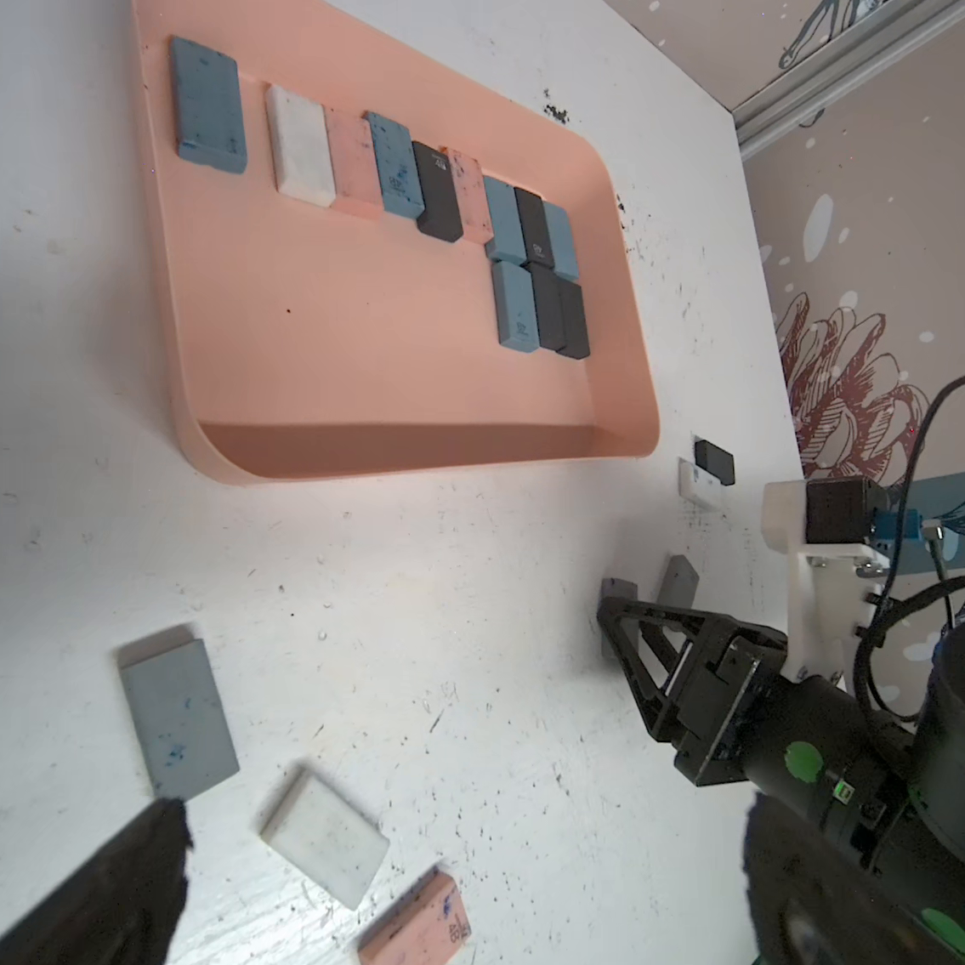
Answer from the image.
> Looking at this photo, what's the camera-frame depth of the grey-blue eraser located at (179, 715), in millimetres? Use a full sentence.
The depth of the grey-blue eraser located at (179, 715) is 185mm.
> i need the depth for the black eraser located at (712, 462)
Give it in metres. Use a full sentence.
In this image, the depth of the black eraser located at (712, 462) is roughly 0.451m.
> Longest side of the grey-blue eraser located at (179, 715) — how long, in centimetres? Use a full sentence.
At its longest, the grey-blue eraser located at (179, 715) measures roughly 4.4cm.
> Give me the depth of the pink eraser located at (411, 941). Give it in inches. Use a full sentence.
Looking through the camera, the pink eraser located at (411, 941) is about 8.8in away.
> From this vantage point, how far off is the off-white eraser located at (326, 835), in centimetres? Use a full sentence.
The distance from the camera to the off-white eraser located at (326, 835) is 20.9cm.
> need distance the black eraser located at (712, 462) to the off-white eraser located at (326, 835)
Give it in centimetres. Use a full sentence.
The black eraser located at (712, 462) and the off-white eraser located at (326, 835) are 37.4cm apart.
